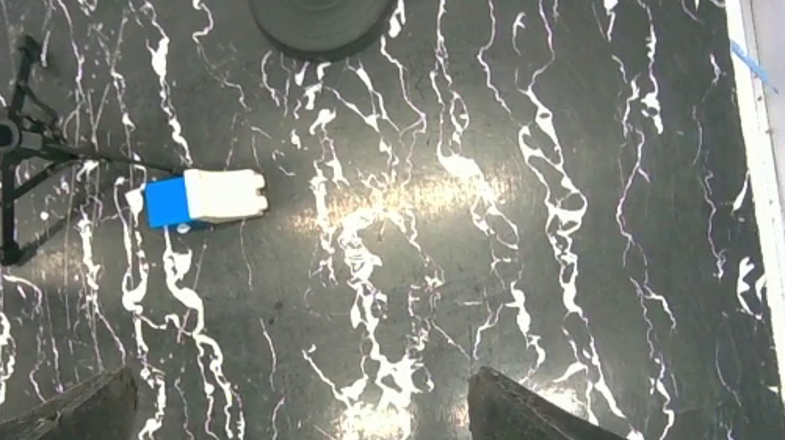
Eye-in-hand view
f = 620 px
If the left and right halves of the photo were swapped, would the part of the tripod stand at [19, 137] end up in the left half?
A. no
B. yes
A
If someone accidentally deleted half the image and the part of the tripod stand at [19, 137] vanished, which half went, left or right?
A. left
B. right
A
